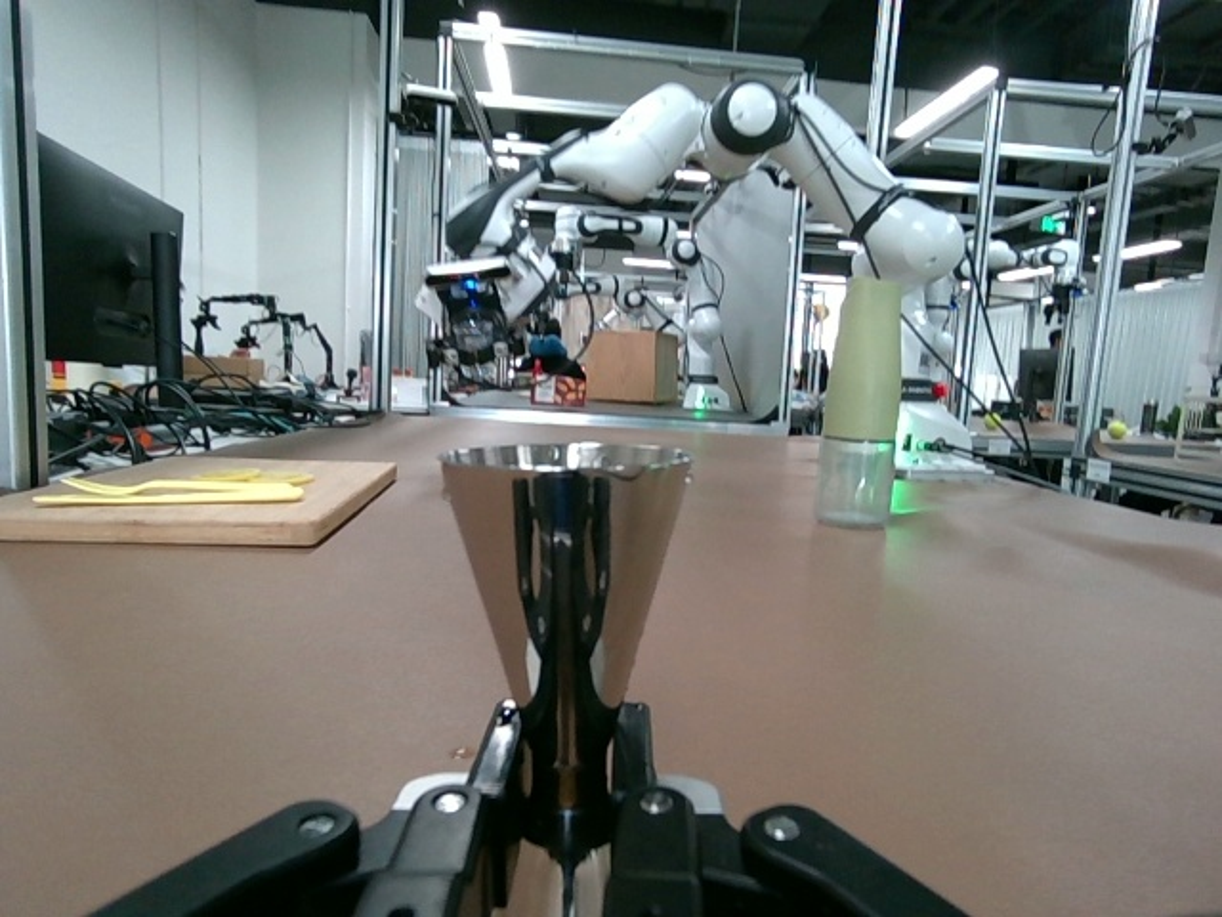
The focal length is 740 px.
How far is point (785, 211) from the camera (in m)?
2.576
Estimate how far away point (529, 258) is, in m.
0.958
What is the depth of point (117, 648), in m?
0.322
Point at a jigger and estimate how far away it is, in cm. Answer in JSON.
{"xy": [566, 524], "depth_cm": 11.6}
